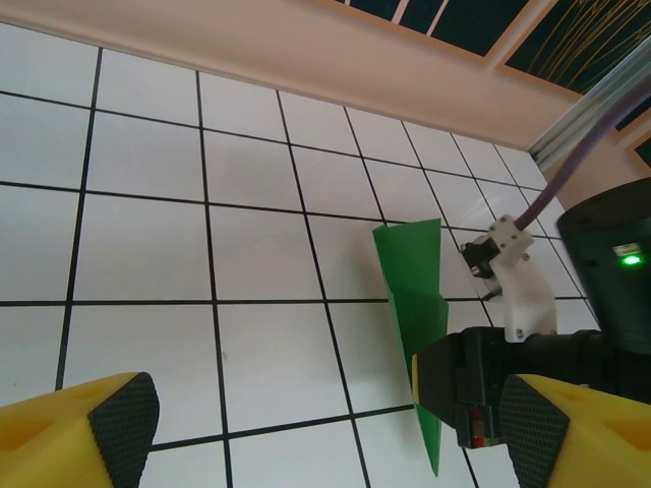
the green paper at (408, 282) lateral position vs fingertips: 71 millimeters to the right
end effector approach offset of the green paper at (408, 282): 234 millimeters
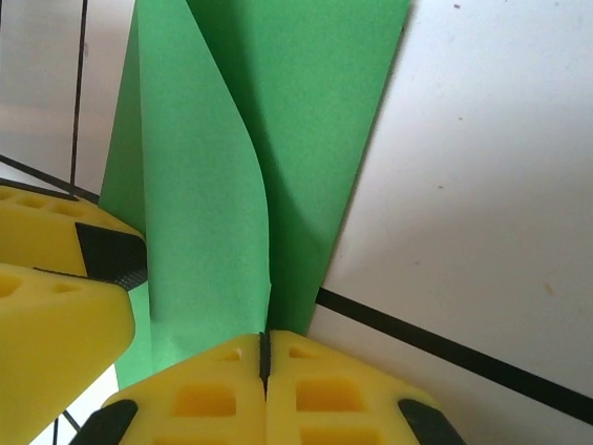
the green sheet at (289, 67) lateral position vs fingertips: 5 millimeters to the right
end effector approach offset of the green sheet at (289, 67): 32 millimeters
